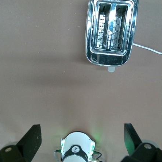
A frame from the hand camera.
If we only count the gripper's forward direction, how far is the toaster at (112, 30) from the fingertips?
32 centimeters
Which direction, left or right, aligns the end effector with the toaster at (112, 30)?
right
